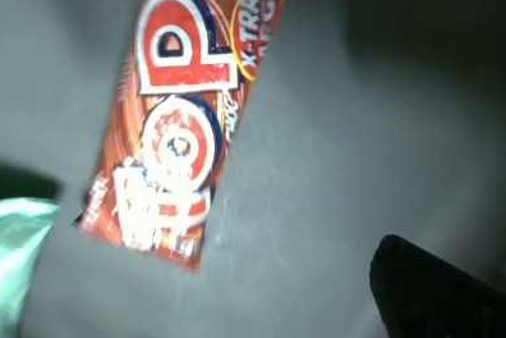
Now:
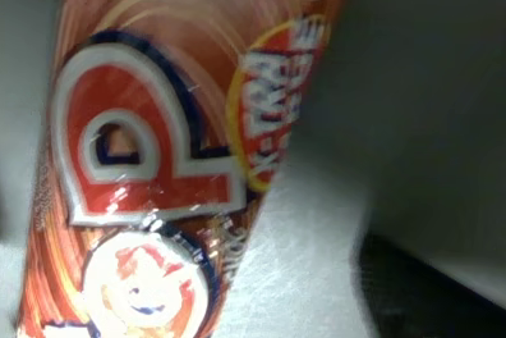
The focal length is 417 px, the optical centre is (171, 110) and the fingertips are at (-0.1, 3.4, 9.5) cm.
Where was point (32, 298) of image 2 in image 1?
[109, 151]
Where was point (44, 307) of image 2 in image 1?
[116, 155]
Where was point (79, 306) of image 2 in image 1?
[138, 150]
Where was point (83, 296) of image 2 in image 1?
[141, 141]
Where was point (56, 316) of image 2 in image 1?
[123, 159]
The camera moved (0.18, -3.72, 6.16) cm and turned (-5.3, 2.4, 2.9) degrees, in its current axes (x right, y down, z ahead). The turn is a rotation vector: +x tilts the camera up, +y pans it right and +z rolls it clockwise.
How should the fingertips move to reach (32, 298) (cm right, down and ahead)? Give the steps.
Same point in image 1: (109, 151)
Lens distortion: small
With the camera's turn undone = (109, 151) rotated by (5.3, -2.4, -2.9) degrees = (93, 116)
Shift in y = 116 - 298 = -182 px
Pixels from centre = 116 - 110 = 6 px
Depth = (focal length * move down - pixels from centre * move ahead) / shift = (417 * (-3.72) - 6 * 6.16) / (-182) = (-1551.24 - 36.96) / (-182) = -1588.2 / (-182) = 8.7 cm
Right of the camera = (x - centre x) * depth / focal length = (32 - 171) * 8.7 / 417 = -2.9 cm
Down from the camera = (y - centre y) * depth / focal length = (298 - 110) * 8.7 / 417 = 3.9 cm
Offset = (right, down, depth) - fingertips = (-2.9, 3.9, 8.7) - (-0.1, 3.4, 9.5) = (-2.8, 0.5, -0.8) cm
Between the fingers? maybe
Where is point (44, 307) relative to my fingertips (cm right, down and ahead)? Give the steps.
Same point in image 1: (116, 155)
Lens distortion: small
With the camera's turn undone = (116, 155) rotated by (5.3, -2.4, -2.9) degrees = (100, 120)
Shift in y = 120 - 307 = -187 px
Pixels from centre = 120 - 110 = 10 px
Depth = (focal length * move down - pixels from centre * move ahead) / shift = (417 * (-3.72) - 10 * 6.16) / (-187) = (-1551.24 - 61.6) / (-187) = -1612.84 / (-187) = 8.6 cm
Right of the camera = (x - centre x) * depth / focal length = (44 - 171) * 8.6 / 417 = -2.6 cm
Down from the camera = (y - centre y) * depth / focal length = (307 - 110) * 8.6 / 417 = 4.1 cm
Offset = (right, down, depth) - fingertips = (-2.6, 4.1, 8.6) - (-0.1, 3.4, 9.5) = (-2.5, 0.7, -0.9) cm
Between the fingers? maybe
